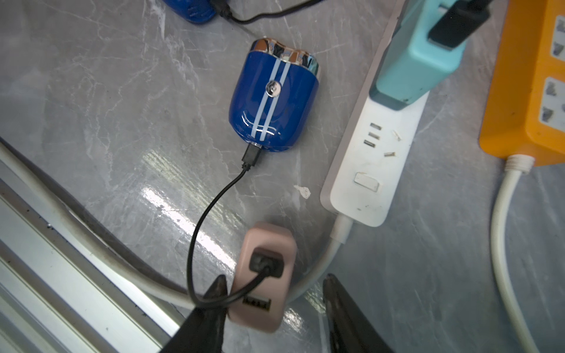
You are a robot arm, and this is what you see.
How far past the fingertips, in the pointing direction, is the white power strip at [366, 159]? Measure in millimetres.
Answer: About 63 millimetres, forward only.
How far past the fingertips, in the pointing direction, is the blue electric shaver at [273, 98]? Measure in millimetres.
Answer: About 76 millimetres, forward only.
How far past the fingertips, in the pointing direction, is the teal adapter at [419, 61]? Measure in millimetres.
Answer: About 48 millimetres, forward only.
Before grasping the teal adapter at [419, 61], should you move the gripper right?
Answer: Yes.
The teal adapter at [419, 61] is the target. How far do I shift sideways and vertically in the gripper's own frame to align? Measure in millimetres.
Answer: The gripper should go 70 millimetres right and 90 millimetres up.
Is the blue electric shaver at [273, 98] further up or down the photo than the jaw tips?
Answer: In the photo, the blue electric shaver at [273, 98] appears further up.
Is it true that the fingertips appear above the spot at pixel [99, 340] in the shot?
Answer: Yes.
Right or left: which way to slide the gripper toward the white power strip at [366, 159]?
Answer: Should be right.
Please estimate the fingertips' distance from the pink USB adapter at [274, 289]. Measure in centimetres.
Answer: Around 0.2 centimetres, I'd say.
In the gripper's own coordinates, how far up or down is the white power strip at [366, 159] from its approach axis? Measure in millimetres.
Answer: Move 35 millimetres up.
